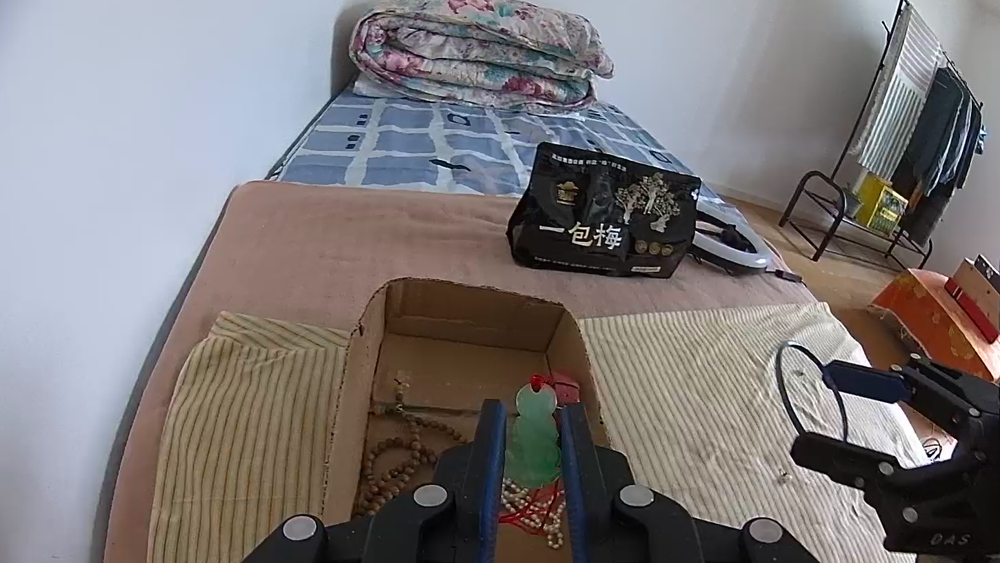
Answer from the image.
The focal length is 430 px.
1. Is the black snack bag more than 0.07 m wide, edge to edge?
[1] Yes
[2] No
[1] Yes
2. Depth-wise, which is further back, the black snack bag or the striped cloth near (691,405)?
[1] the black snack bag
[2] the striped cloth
[1] the black snack bag
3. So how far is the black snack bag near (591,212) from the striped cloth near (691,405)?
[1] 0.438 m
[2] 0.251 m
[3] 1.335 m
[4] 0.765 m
[2] 0.251 m
